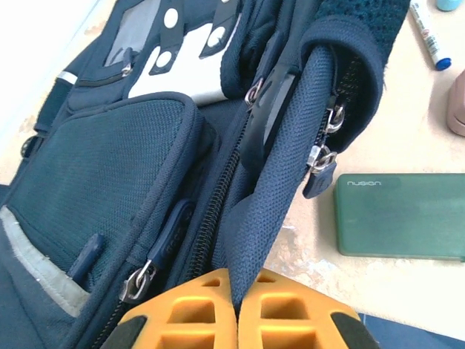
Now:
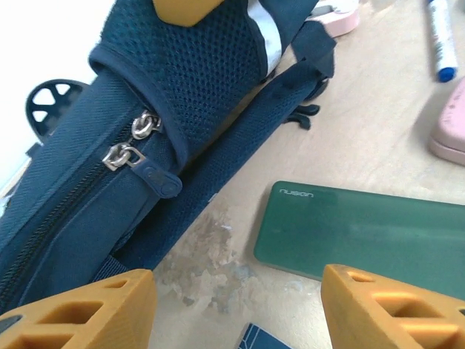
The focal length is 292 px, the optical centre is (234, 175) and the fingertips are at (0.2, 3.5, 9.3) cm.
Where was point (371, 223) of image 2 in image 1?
[438, 199]
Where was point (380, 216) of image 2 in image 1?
[444, 192]
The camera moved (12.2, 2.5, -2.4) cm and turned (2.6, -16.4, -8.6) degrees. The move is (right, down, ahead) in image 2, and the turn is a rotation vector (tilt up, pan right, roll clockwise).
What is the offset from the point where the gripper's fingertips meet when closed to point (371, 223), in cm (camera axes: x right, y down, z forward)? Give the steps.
Match in image 1: (438, 199)
Lens distortion: small
Corrected for the turn = (438, 199) rotated by (-2.6, 16.4, 8.6) degrees = (591, 270)
Shift in x = 591 − 371 = 220 px
Pixels from centre = 591 − 234 = 357 px
Depth = (focal length × move right − pixels from centre × move ahead) ÷ shift = (292 × 12.2 − 357 × (-2.4)) ÷ 220 = (3562.4 − (-856.8)) ÷ 220 = 4419.2 ÷ 220 = 20.1 cm
Right of the camera = (x − centre x) × depth ÷ focal length = (371 − 234) × 20.1 ÷ 292 = 9.4 cm
Down from the camera = (y − centre y) × depth ÷ focal length = (223 − 175) × 20.1 ÷ 292 = 3.3 cm
From the fingertips = (right, down, depth) − fingertips = (9.4, 3.3, 20.1) − (0.2, 3.5, 9.3) = (9.2, -0.2, 10.8) cm
If I closed now, would that point be between the fingertips? no
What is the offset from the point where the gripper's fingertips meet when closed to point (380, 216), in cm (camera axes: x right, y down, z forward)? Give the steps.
Match in image 1: (444, 192)
Lens distortion: small
Corrected for the turn = (444, 192) rotated by (-2.6, 16.4, 8.6) degrees = (603, 262)
Shift in x = 603 − 380 = 223 px
Pixels from centre = 603 − 234 = 369 px
Depth = (focal length × move right − pixels from centre × move ahead) ÷ shift = (292 × 12.2 − 369 × (-2.4)) ÷ 223 = (3562.4 − (-885.6)) ÷ 223 = 4448 ÷ 223 = 19.9 cm
Right of the camera ≈ 10.1 cm
Down from the camera ≈ 2.8 cm
From the fingertips = (right, down, depth) − fingertips = (10.1, 2.8, 19.9) − (0.2, 3.5, 9.3) = (9.9, -0.7, 10.6) cm
If I closed now, would that point be between the fingertips? no
